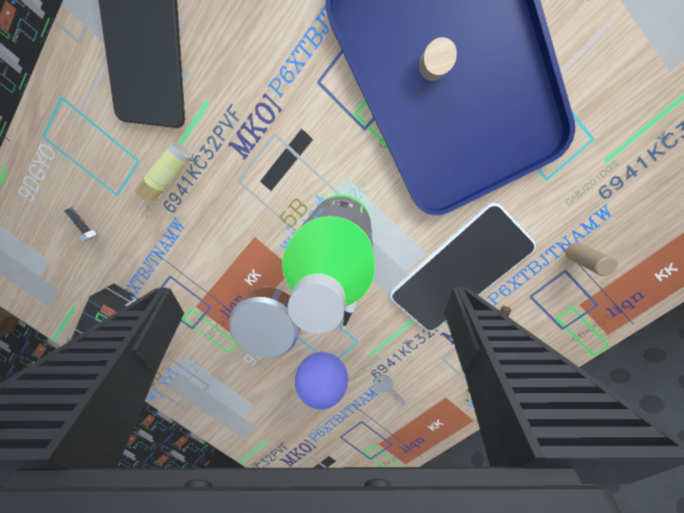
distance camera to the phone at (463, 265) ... 337 mm
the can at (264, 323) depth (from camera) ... 350 mm
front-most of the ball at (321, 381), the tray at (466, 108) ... the tray
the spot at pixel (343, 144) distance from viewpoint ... 310 mm
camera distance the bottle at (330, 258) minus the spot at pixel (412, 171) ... -130 mm
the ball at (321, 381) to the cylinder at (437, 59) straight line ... 341 mm
